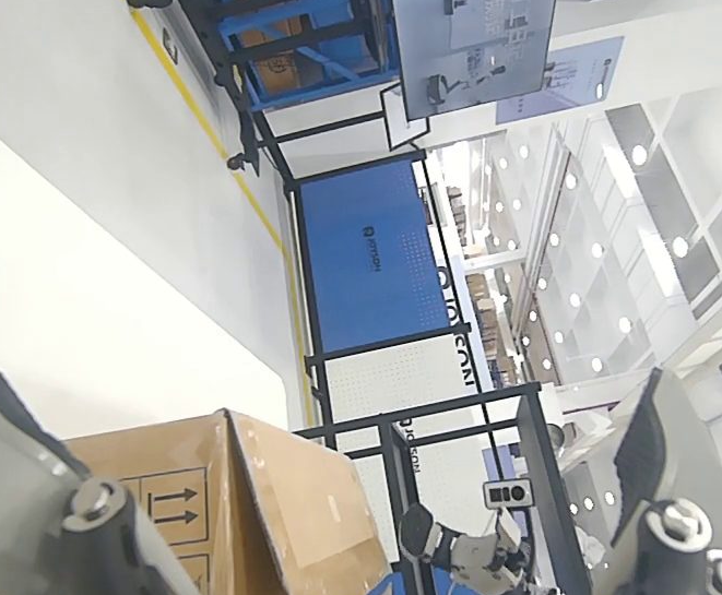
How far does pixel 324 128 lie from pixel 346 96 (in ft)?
0.753

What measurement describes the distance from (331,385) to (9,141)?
8.016 ft

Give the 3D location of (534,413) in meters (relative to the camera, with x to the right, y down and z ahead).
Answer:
(0.375, 0.249, 1.093)

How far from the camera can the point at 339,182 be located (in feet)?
13.152

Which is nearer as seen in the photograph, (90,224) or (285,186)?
(90,224)

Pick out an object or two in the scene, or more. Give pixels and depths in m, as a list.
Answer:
- blue panel [373, 249]: 3.709 m

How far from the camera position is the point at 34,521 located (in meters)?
0.080

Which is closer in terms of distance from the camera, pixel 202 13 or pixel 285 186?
pixel 202 13

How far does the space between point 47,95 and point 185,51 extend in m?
1.276

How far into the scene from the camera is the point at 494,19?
2.442m

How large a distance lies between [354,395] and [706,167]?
3.613 metres

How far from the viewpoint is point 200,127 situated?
102.39 inches

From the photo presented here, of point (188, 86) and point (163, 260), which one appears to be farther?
point (188, 86)

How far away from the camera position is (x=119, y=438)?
0.257 meters

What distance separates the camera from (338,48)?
9.501 feet

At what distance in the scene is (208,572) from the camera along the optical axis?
0.217m

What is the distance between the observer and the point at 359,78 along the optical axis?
10.040ft

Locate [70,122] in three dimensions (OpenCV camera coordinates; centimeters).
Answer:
(-82.7, -49.6, 157.2)
